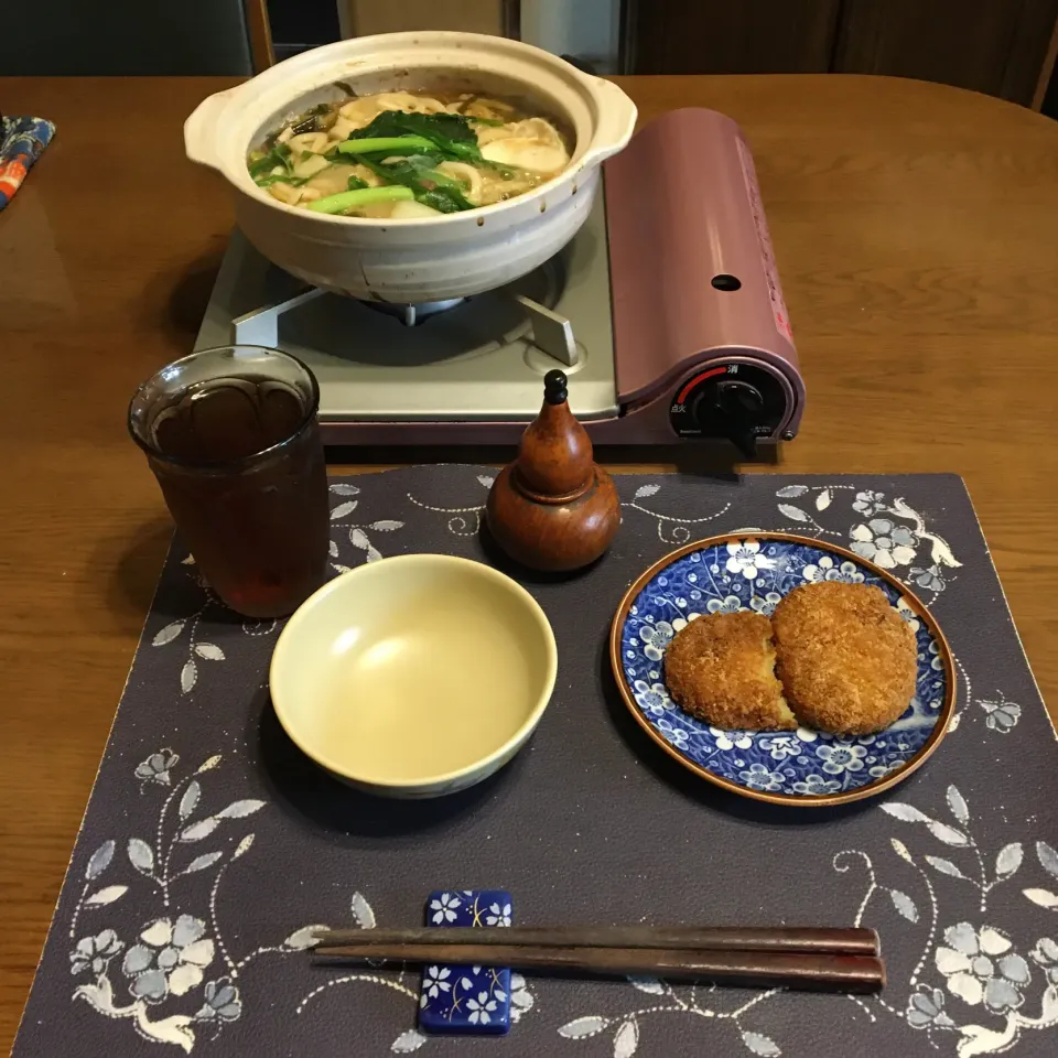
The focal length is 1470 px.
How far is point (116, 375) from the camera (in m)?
0.855
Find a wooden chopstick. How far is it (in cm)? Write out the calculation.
Location: (645, 961)
Opposite edges: (319, 948), (883, 974)
Apparent size = sqrt((883 - 319)**2 + (974 - 948)**2) = 565 px
True size ~ 22.8 cm
Depth = focal length * true size / apparent size = 1470 * 22.8 / 565 = 59.3 cm
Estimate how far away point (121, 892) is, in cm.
62.1
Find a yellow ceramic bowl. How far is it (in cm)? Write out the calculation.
Location: (414, 673)
Opposite edges: (273, 698), (553, 649)
Apparent size = sqrt((553 - 273)**2 + (698 - 649)**2) = 284 px
True size ~ 13.0 cm
Depth = focal length * true size / apparent size = 1470 * 13.0 / 284 = 67.3 cm
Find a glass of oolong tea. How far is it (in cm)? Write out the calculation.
Location: (241, 471)
Opposite edges: (204, 349), (283, 614)
Apparent size = sqrt((283 - 204)**2 + (614 - 349)**2) = 277 px
True size ~ 12.8 cm
Depth = focal length * true size / apparent size = 1470 * 12.8 / 277 = 67.9 cm
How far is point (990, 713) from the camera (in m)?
0.674
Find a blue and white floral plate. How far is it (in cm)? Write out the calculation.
Location: (772, 751)
Opposite edges: (629, 592), (927, 754)
Apparent size = sqrt((927 - 629)**2 + (754 - 592)**2) = 339 px
True size ~ 15.4 cm
Depth = focal length * true size / apparent size = 1470 * 15.4 / 339 = 66.8 cm
